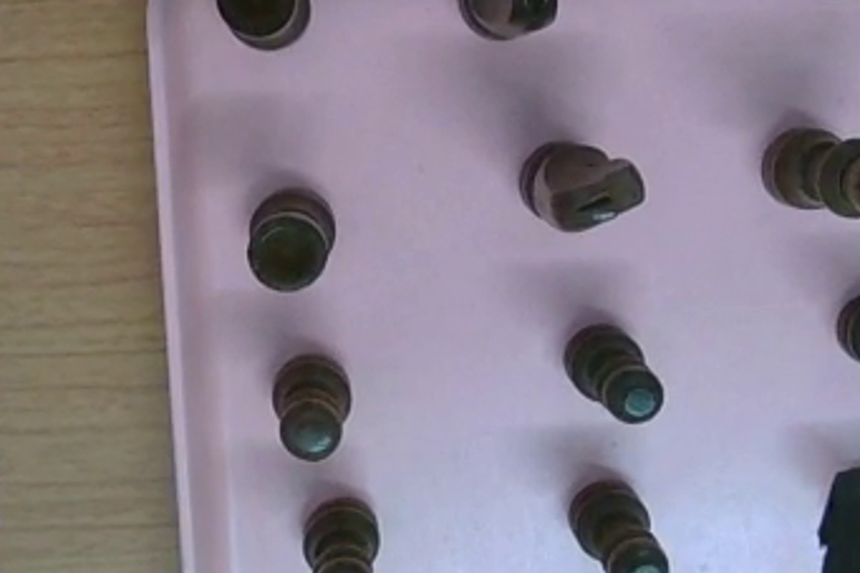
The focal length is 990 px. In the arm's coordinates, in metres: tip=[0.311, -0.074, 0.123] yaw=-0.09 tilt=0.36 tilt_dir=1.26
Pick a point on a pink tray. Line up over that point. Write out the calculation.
Pink tray: pixel (190, 321)
Going straight down, the gripper lands at: (366, 300)
Offset right in the picture ~ -0.035 m
Offset up in the picture ~ -0.002 m
Picture right, in the arm's axes = (cos(yaw), sin(yaw)) = (cos(-0.09), sin(-0.09)) = (0.996, -0.090)
Picture up, in the arm's axes = (-sin(yaw), cos(yaw)) = (0.090, 0.996)
Move = offset right * picture right + offset up * picture up = -0.035 * (0.996, -0.090) + (-0.002) * (0.090, 0.996) = (-0.035, 0.001) m
New position = tip + move = (0.311, -0.074) + (-0.035, 0.001) = (0.276, -0.073) m
Distance to move = sqrt((-0.035)**2 + 0.001**2) = 0.035 m
Lined up to begin with (within 0.02 m)? 0.035 >= 0.02, so no
